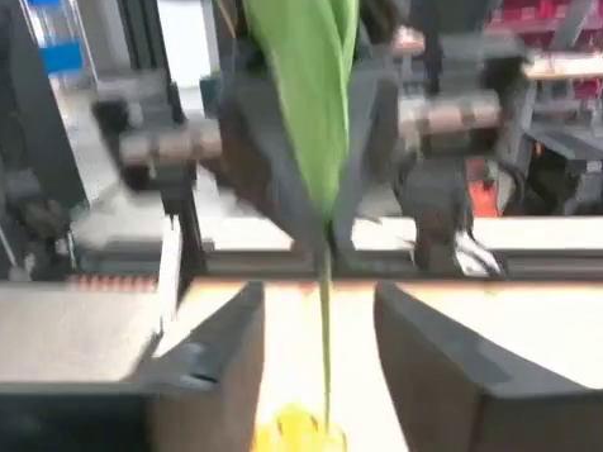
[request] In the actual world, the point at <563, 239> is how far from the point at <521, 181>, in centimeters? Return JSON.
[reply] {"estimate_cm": 175.9}
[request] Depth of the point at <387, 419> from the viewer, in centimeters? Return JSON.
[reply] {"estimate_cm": 39.9}
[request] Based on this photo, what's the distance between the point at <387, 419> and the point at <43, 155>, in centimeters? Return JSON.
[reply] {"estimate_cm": 276.7}
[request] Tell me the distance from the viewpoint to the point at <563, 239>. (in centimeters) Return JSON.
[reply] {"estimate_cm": 64.4}
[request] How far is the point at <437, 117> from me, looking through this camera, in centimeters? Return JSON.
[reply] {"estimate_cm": 20.0}
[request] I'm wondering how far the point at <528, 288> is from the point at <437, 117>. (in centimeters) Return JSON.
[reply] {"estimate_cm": 45.5}
